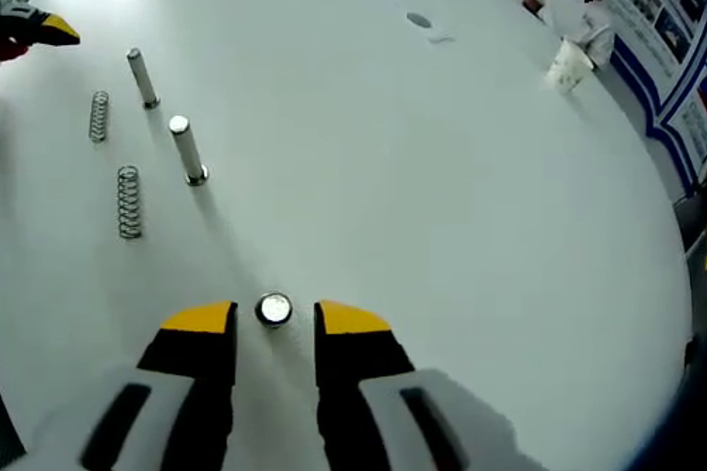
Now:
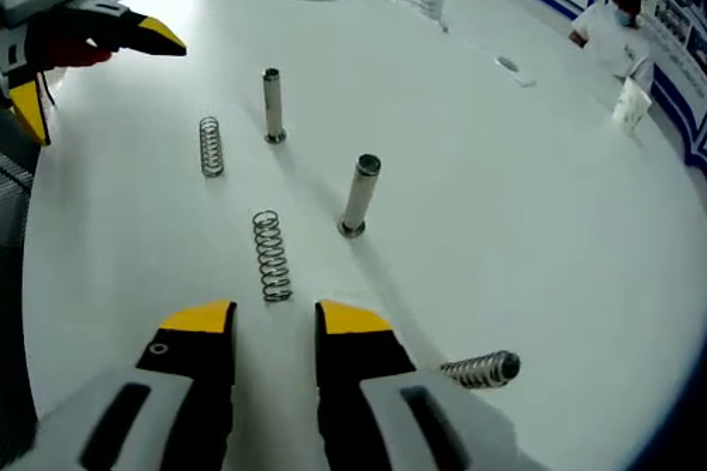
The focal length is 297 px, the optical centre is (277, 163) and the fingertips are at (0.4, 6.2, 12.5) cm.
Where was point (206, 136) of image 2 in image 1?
[97, 108]
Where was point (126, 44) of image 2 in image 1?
[37, 39]
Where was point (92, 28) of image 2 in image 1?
[12, 28]
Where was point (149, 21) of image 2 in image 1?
[51, 19]
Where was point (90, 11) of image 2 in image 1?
[7, 16]
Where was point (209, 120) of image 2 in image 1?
[100, 94]
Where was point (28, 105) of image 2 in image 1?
out of view
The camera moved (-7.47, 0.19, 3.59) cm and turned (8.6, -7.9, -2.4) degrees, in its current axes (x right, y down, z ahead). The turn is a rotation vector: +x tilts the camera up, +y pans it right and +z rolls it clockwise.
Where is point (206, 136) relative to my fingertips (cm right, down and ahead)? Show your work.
Same point in image 1: (97, 108)
Lens distortion: too large to triangulate
Depth ≈ 23.2 cm
Right of the camera ≈ -5.7 cm
Down from the camera ≈ -2.2 cm
From the fingertips = (right, down, depth) − fingertips = (-5.7, -2.2, 23.2) − (0.4, 6.2, 12.5) = (-6.1, -8.4, 10.7) cm
Between the fingers? no
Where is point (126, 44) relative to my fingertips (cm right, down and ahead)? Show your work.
Same point in image 1: (37, 39)
Lens distortion: too large to triangulate
Depth ≈ 21.3 cm
Right of the camera ≈ -12.8 cm
Down from the camera ≈ -10.0 cm
From the fingertips = (right, down, depth) − fingertips = (-12.8, -10.0, 21.3) − (0.4, 6.2, 12.5) = (-13.2, -16.2, 8.8) cm
Between the fingers? no
